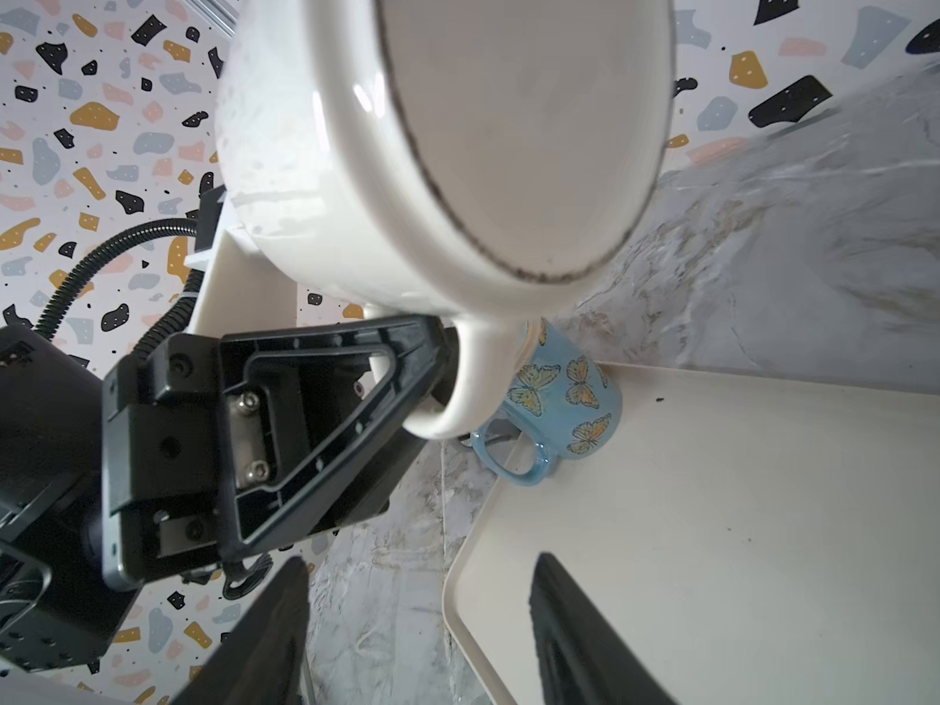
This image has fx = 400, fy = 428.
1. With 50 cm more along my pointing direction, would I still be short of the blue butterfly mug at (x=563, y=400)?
no
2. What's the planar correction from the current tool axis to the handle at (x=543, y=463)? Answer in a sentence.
Aligning the claw with the handle at (x=543, y=463) in gripper coordinates takes 10.8 cm right and 15.5 cm down.
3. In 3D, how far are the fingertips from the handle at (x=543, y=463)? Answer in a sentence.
The Euclidean distance from the gripper fingertips to the handle at (x=543, y=463) is 28.5 cm.
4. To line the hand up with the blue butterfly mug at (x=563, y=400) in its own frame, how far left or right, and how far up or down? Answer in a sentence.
To line the gripper up with the blue butterfly mug at (x=563, y=400) in its own frame, it should move 11.3 cm right and 8.8 cm down.
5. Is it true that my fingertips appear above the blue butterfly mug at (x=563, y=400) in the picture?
No.
